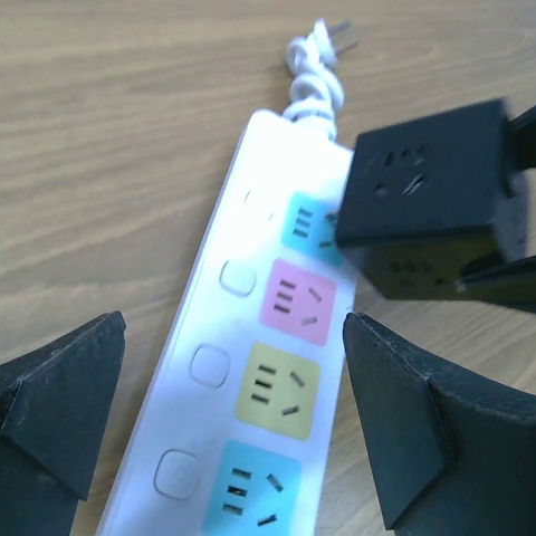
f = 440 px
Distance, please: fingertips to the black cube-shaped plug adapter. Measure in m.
0.080 metres
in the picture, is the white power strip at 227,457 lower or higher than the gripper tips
lower
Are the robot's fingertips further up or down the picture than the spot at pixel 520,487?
up
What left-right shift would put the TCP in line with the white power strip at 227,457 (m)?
left by 0.003 metres
